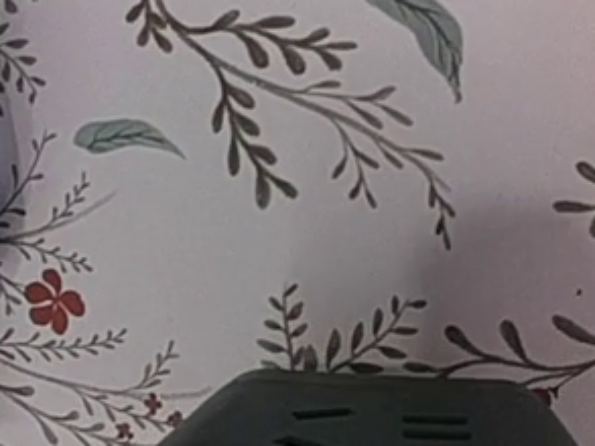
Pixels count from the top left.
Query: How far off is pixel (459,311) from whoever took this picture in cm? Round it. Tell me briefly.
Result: It's 13 cm away.
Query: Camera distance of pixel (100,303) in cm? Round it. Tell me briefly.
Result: Roughly 14 cm from the viewpoint.
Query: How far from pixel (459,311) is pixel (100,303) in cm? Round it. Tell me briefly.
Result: It's about 7 cm.
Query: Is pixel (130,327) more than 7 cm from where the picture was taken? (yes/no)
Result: Yes
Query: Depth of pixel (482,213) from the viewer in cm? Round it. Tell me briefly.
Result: 13 cm from the camera.
